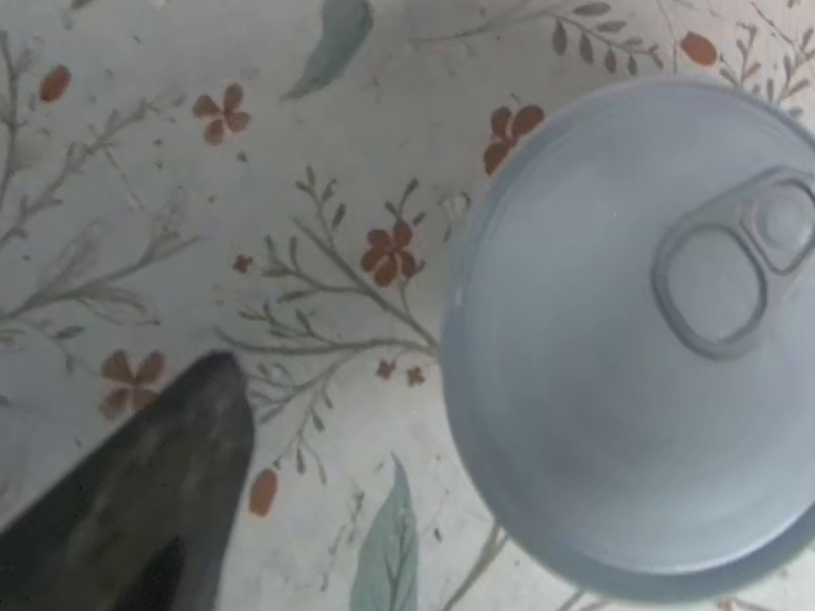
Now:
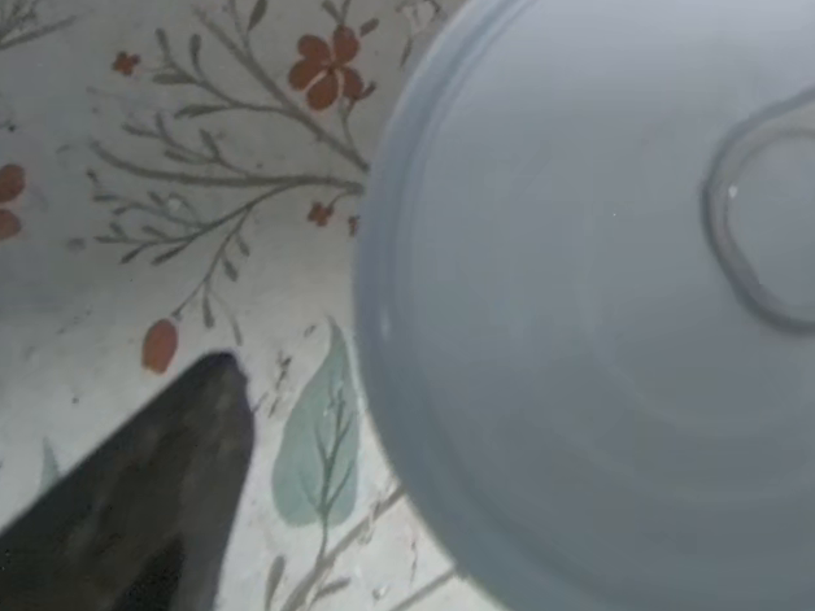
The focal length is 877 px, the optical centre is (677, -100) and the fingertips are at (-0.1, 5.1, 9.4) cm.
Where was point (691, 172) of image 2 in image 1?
[642, 261]
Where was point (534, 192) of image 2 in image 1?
[545, 282]
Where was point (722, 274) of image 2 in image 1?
[667, 326]
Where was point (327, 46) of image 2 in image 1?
[389, 235]
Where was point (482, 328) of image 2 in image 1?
[519, 375]
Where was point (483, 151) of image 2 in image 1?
[514, 257]
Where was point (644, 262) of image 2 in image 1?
[617, 324]
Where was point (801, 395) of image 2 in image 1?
[723, 399]
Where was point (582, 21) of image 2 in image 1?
[562, 173]
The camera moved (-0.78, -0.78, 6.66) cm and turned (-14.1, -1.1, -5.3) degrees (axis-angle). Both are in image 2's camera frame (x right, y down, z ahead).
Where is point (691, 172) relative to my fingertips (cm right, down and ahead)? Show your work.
Match in image 1: (642, 261)
Lens distortion: small, but non-square pixels can throw off triangulation
Depth ≈ 9.1 cm
Right of the camera ≈ 0.1 cm
Down from the camera ≈ 2.6 cm
Offset = (right, down, depth) - fingertips = (0.1, 2.6, 9.1) - (-0.1, 5.1, 9.4) = (0.2, -2.5, -0.3) cm
Between the fingers? no
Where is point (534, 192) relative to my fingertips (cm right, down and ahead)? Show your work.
Match in image 1: (545, 282)
Lens distortion: small, but non-square pixels can throw off triangulation
Depth ≈ 8.9 cm
Right of the camera ≈ -1.5 cm
Down from the camera ≈ 2.8 cm
Offset = (right, down, depth) - fingertips = (-1.5, 2.8, 8.9) - (-0.1, 5.1, 9.4) = (-1.4, -2.3, -0.5) cm
Between the fingers? no
